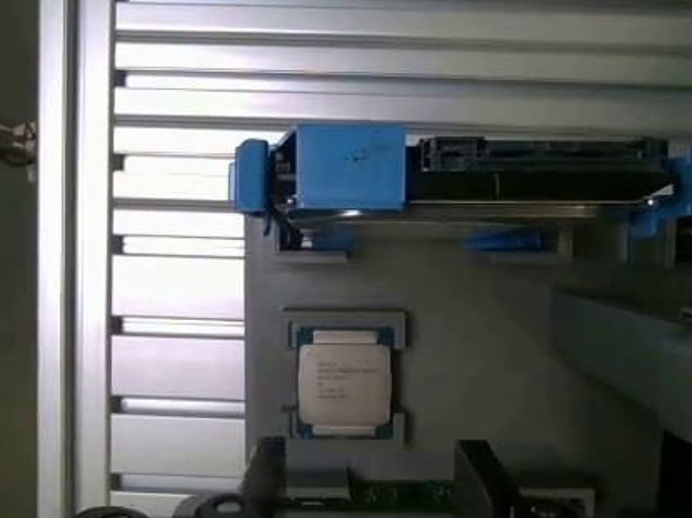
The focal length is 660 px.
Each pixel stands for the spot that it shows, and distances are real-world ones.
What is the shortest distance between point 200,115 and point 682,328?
8.86 inches

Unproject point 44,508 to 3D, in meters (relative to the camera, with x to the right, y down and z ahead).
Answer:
(-0.151, 0.125, 0.316)

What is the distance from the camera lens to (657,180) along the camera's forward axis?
0.534 ft

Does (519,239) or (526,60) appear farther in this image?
(526,60)

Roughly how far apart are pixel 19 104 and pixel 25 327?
389 millimetres

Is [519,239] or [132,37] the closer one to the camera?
[519,239]

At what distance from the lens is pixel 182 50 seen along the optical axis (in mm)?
312

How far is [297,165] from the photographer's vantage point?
0.156 meters

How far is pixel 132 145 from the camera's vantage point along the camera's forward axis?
31.4 cm

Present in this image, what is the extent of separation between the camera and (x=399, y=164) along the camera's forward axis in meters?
0.156

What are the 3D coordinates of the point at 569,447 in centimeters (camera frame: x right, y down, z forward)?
(10.6, 9.0, 31.5)

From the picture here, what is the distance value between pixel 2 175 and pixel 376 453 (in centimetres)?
104.6

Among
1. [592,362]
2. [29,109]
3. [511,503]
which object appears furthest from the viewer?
[29,109]

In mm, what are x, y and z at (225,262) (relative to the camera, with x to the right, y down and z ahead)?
(-58, 2, 316)

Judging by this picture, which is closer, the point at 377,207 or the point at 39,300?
the point at 377,207

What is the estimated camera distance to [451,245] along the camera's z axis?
0.312m

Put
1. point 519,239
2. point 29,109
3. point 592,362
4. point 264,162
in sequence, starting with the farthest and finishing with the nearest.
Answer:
point 29,109
point 519,239
point 592,362
point 264,162

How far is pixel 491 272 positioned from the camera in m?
0.313

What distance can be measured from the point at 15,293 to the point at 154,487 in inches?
37.41

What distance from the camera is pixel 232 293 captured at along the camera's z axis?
31.6cm

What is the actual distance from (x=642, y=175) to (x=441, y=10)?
0.182 meters

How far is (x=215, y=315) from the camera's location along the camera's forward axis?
317 mm

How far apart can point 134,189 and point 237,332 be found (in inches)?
3.38
